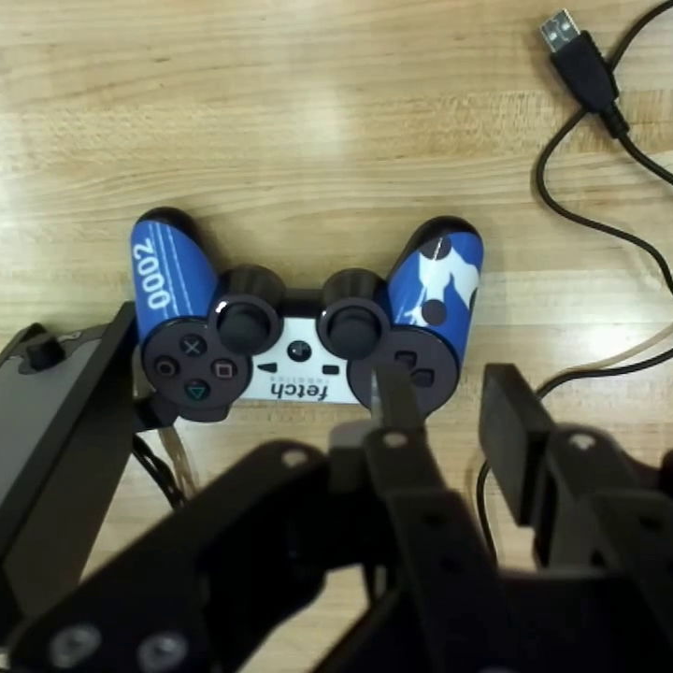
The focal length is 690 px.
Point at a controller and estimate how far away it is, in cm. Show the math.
Pixel: (245, 339)
Edges: (136, 313), (471, 323)
Size in the image = sqrt((471 - 136)^2 + (323 - 313)^2) = 335 px
Actual size: about 14.1 cm
Depth = focal length * actual size / size in the image = 690 * 14.1 / 335 = 29.0 cm
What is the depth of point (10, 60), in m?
0.293
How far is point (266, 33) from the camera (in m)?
0.284
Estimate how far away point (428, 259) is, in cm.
27.9
